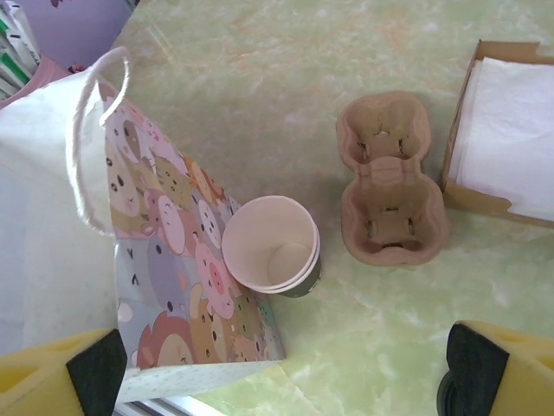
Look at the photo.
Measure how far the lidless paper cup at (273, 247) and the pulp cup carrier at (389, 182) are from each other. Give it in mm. about 152 mm
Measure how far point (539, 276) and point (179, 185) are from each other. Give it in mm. about 365 mm
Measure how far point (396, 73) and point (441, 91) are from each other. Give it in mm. about 70 mm
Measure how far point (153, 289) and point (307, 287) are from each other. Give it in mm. about 205 mm
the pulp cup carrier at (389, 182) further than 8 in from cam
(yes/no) yes
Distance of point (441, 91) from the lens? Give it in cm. about 45.4 cm
